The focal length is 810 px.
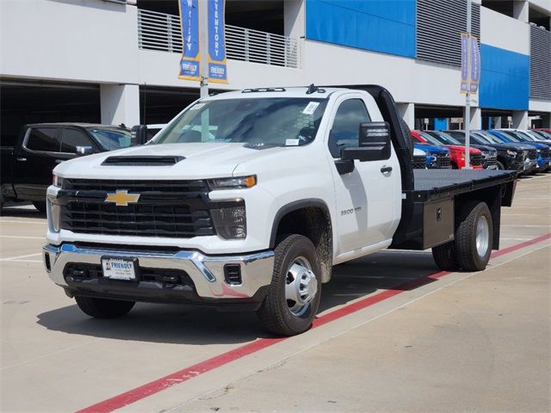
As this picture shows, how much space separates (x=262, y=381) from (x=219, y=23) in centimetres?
905

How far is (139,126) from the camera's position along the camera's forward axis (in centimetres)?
853

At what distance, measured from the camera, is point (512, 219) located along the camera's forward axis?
650 inches

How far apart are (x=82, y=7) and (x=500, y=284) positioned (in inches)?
563

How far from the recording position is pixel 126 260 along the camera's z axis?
6.46 meters

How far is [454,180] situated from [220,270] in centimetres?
468

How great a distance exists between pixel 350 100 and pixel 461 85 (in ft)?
60.6

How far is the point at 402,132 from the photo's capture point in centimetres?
867

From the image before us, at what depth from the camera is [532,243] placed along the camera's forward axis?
12852 mm

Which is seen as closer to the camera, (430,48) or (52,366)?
(52,366)

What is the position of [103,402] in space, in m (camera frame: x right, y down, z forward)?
(-1.12, 1.28, 5.32)

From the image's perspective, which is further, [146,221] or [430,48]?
[430,48]

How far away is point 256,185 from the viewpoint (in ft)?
20.7

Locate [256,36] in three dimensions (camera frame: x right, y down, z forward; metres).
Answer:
(-0.64, -5.85, 28.05)

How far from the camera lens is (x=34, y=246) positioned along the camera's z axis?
12953 millimetres

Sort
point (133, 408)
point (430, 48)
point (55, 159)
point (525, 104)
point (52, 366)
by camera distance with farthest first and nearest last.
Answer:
point (525, 104)
point (430, 48)
point (55, 159)
point (52, 366)
point (133, 408)

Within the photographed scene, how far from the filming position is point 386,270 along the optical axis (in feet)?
34.4

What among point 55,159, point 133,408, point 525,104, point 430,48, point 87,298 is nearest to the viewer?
point 133,408

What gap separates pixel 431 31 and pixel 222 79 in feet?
91.0

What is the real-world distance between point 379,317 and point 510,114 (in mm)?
50346

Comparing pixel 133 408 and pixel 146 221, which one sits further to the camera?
pixel 146 221

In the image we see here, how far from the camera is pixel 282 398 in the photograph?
5258 mm

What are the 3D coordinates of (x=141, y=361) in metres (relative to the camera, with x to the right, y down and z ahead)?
(-1.03, 1.20, 6.27)
